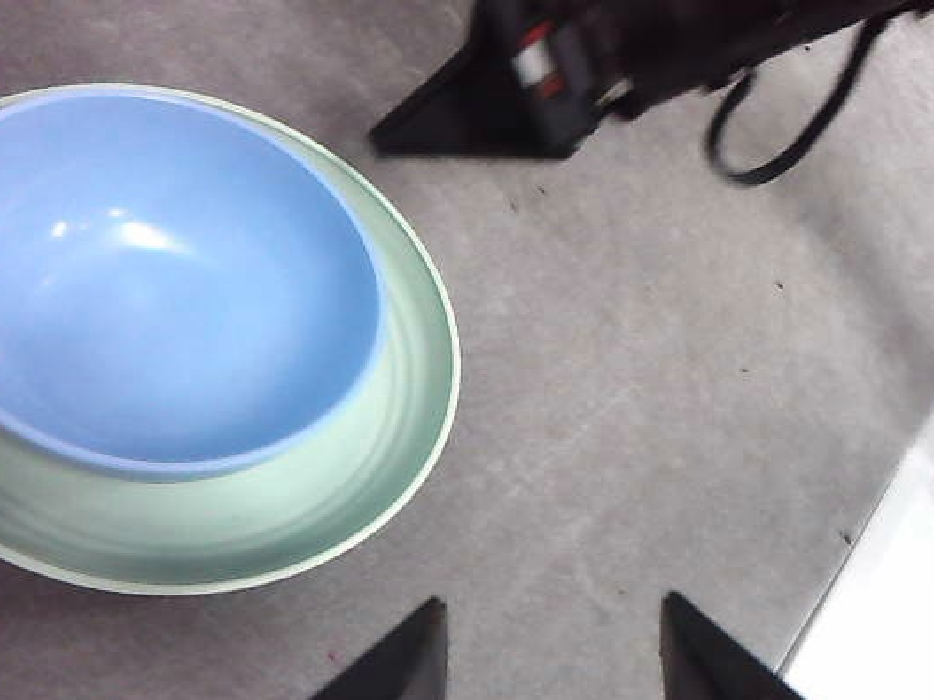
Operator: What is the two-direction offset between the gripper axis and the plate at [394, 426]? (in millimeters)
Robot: 63 millimetres to the left, 37 millimetres down
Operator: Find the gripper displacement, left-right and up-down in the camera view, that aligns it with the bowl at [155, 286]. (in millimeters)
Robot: 142 millimetres to the left, 18 millimetres up
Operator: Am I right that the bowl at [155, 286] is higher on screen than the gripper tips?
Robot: yes
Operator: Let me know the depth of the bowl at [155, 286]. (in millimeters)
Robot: 284 millimetres
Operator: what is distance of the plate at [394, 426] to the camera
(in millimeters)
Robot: 308 millimetres
